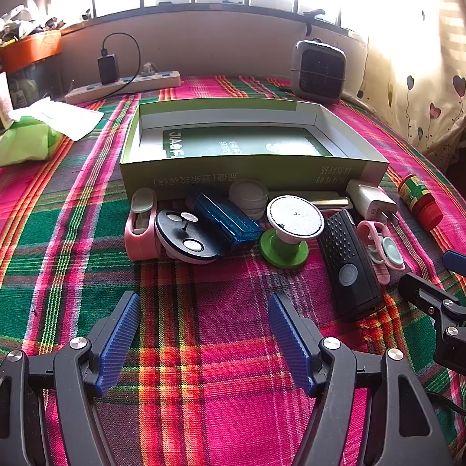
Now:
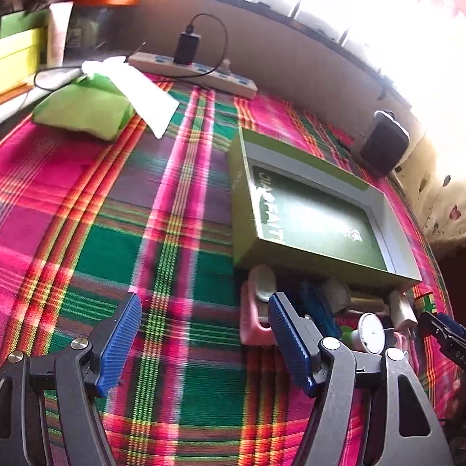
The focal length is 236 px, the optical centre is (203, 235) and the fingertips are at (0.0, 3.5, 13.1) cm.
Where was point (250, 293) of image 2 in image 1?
[129, 214]
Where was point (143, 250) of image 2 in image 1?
[60, 217]
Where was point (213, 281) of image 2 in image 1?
[114, 220]
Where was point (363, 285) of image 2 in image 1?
[301, 183]
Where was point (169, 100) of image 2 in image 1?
[92, 113]
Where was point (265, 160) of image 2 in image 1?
[174, 122]
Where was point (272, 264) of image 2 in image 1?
[155, 185]
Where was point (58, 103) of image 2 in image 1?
[3, 148]
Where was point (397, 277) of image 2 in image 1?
[342, 160]
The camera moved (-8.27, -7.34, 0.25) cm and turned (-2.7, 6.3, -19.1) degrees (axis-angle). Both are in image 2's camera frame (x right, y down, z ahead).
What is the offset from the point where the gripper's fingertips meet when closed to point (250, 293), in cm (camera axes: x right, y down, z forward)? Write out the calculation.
In image 1: (129, 214)
Lens distortion: small
With the camera's turn undone = (129, 214) rotated by (2.7, -6.3, 19.1) degrees = (113, 173)
Parallax in x = 113 - 250 = -137 px
Pixels from centre = 113 - 203 = -90 px
Depth = (focal length · move right - pixels from centre · move ahead) / parallax = (236 · (-8.27) - (-90) · 0.25) / (-137) = (-1951.72 - (-22.5)) / (-137) = -1929.22 / (-137) = 14.1 cm
Right of the camera ≈ 2.9 cm
Down from the camera ≈ 3.6 cm
From the fingertips = (right, down, depth) - fingertips = (2.9, 3.6, 14.1) - (0.0, 3.5, 13.1) = (2.9, 0.1, 1.0) cm
Would closing now pinch that exact spot? maybe
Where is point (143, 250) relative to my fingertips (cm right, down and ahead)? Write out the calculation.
In image 1: (60, 217)
Lens distortion: too large to triangulate
Depth ≈ 15.1 cm
Right of the camera = (x - centre x) · depth / focal length = (143 - 203) · 15.1 / 236 = -3.8 cm
Down from the camera = (y - centre y) · depth / focal length = (250 - 235) · 15.1 / 236 = 1.0 cm
From the fingertips = (right, down, depth) - fingertips = (-3.8, 1.0, 15.1) - (0.0, 3.5, 13.1) = (-3.8, -2.5, 2.0) cm
Would closing now pinch that exact spot? no
